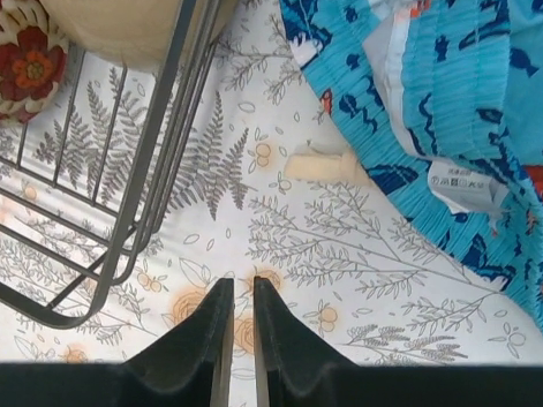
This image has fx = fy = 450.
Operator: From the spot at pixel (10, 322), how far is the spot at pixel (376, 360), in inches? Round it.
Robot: I'd say 11 inches.
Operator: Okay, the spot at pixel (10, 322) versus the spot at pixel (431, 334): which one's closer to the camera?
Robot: the spot at pixel (431, 334)
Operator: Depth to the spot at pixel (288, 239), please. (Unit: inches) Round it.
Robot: Around 11 inches.
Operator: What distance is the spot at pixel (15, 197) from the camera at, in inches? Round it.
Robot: 13 inches.
